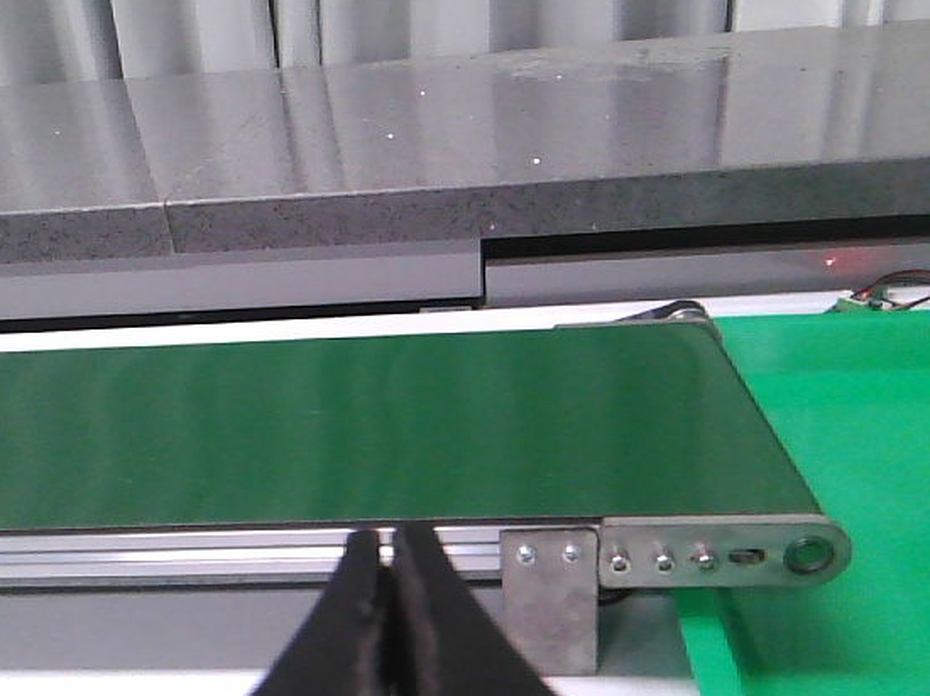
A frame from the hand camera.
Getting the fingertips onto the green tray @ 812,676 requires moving fifteen centimetres right, fourteen centimetres down and fourteen centimetres forward.
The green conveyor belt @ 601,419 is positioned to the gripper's right.
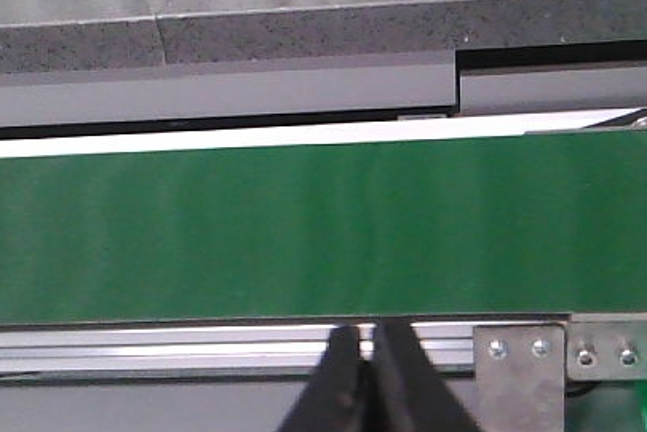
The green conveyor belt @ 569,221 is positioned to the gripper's right.
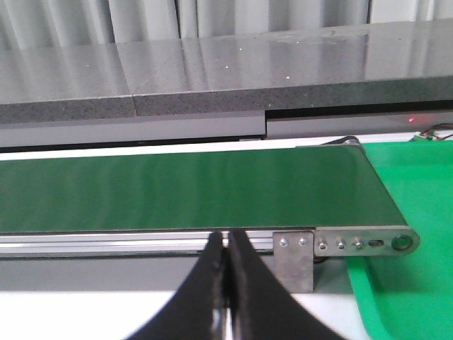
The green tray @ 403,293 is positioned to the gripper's right.
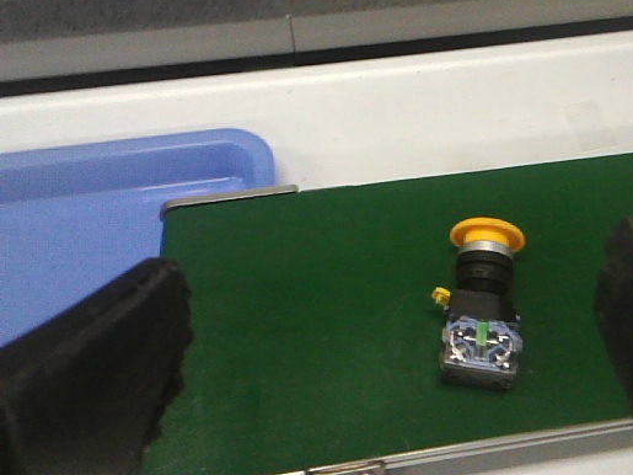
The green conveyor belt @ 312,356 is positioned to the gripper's left.
